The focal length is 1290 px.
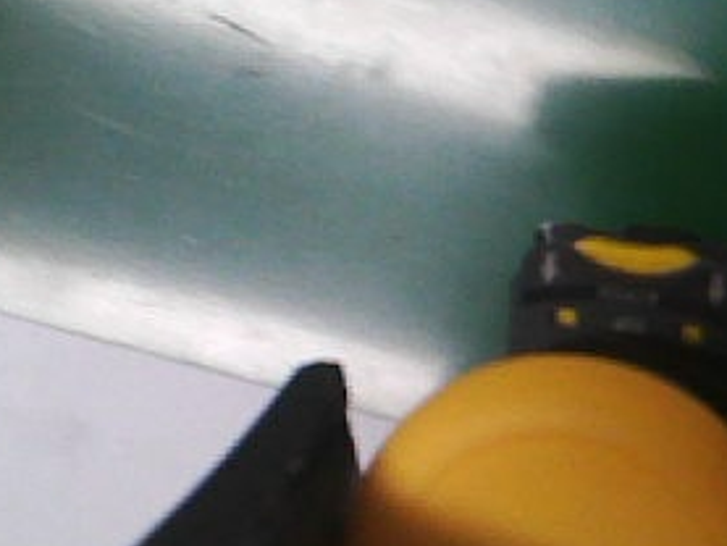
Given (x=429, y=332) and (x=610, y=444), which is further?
(x=429, y=332)

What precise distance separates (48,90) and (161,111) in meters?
0.024

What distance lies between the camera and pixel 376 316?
26.3cm

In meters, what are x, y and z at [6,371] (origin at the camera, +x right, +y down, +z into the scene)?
(-0.090, 0.024, 0.357)

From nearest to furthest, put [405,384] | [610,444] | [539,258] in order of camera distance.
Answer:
[610,444] → [539,258] → [405,384]

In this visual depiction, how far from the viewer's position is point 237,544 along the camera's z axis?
8.7 centimetres

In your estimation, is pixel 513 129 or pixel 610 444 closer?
pixel 610 444

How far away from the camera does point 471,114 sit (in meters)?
0.254

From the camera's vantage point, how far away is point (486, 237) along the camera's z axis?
25.6 centimetres

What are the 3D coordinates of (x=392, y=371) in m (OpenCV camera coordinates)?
(0.006, 0.019, 0.264)

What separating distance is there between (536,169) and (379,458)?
156 millimetres

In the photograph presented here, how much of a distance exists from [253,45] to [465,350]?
0.074m

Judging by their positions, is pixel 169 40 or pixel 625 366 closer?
pixel 625 366

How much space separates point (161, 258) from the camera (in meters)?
0.271

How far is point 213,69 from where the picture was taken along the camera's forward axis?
264mm

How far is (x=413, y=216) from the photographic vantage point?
0.259 m

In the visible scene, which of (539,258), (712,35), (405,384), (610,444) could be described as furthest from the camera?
(405,384)

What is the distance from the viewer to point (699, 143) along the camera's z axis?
24.6cm

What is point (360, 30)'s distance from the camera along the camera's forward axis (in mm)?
257

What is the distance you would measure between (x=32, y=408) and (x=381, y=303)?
131 millimetres

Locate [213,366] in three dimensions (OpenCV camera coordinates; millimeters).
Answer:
(-29, 18, 271)

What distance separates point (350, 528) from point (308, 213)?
0.165m

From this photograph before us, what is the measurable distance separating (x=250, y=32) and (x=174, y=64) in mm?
17
